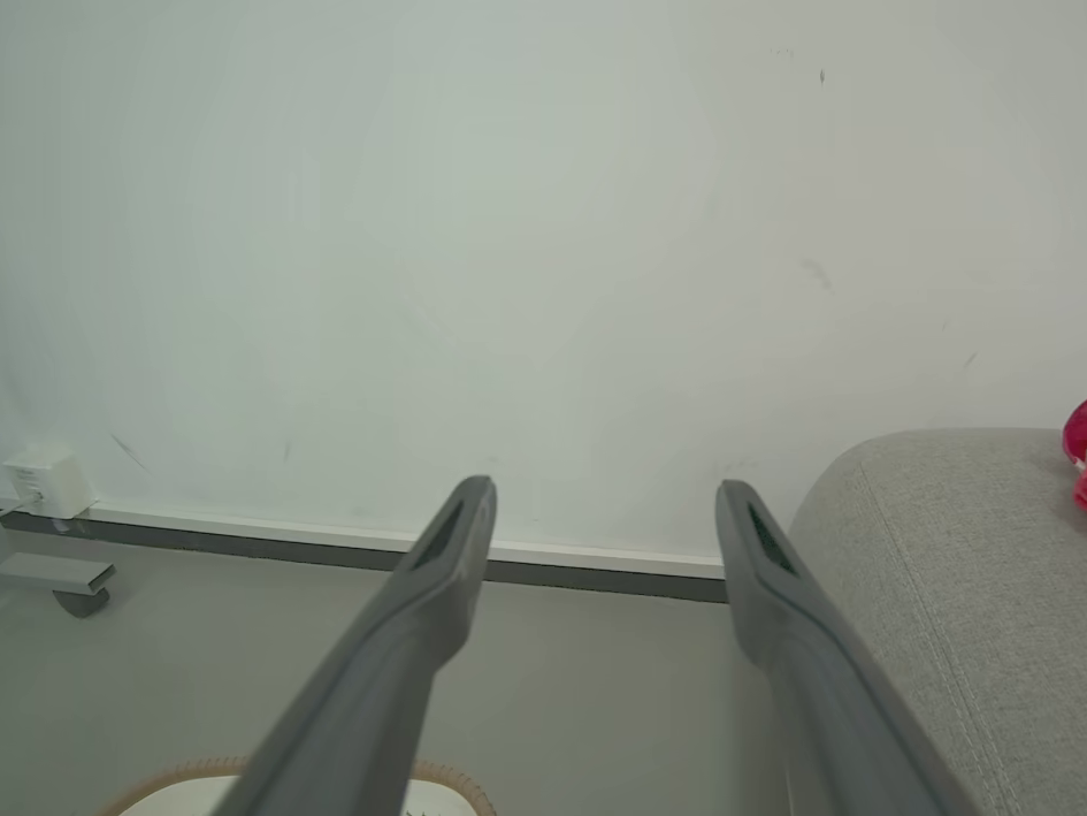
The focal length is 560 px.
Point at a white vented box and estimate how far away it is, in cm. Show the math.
Position in the image: (44, 470)
Endpoints: (33, 448), (66, 519)
Size in pixels = √((66 - 33)² + (519 - 448)²) = 78 px
True size ≈ 11.2 cm
Depth = focal length × true size / size in pixels = 560 × 11.2 / 78 = 80.4 cm
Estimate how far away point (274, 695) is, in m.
0.634
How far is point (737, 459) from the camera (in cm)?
65.2
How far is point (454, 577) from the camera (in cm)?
8.4
